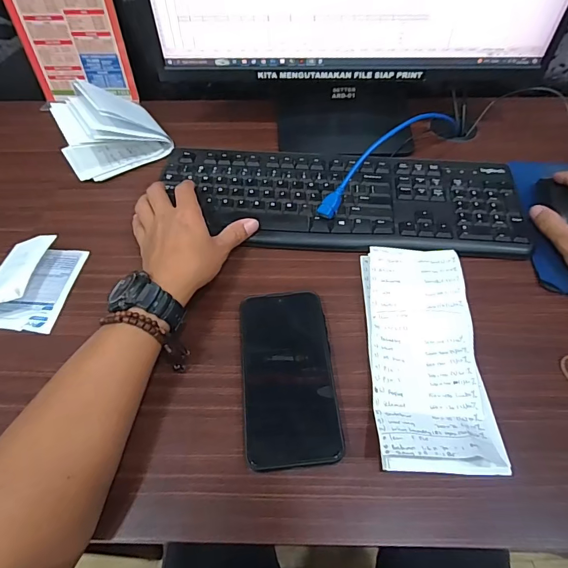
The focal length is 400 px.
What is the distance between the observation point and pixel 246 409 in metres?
0.337

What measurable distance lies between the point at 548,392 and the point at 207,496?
30.9cm

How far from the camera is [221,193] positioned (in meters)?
0.482

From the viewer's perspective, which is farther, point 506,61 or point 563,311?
point 506,61

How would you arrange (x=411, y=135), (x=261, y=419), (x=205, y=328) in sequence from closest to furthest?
(x=261, y=419) → (x=205, y=328) → (x=411, y=135)

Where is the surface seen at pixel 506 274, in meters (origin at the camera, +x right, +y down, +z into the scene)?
(0.242, -0.010, 0.432)

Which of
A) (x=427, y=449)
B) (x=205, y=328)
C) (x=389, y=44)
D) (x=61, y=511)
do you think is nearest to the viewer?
(x=61, y=511)

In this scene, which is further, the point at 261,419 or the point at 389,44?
the point at 389,44

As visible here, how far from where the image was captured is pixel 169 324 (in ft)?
1.135

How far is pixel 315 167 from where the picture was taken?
1.664 ft

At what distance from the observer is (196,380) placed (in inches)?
14.34

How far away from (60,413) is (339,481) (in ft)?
0.699

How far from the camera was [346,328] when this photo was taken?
1.296 feet

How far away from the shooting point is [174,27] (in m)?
0.481

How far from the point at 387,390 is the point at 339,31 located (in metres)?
0.418

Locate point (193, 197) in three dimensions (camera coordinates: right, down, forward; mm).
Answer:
(-96, -93, 423)

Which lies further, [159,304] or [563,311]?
[563,311]

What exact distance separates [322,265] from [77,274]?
27.1 cm

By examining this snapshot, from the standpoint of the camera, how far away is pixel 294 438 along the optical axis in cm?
32.6

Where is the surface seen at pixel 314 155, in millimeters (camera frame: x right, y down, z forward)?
(39, -168, 519)

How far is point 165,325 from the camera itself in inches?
13.40

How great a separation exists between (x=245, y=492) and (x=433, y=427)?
0.158 metres

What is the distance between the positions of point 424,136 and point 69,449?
56.2cm
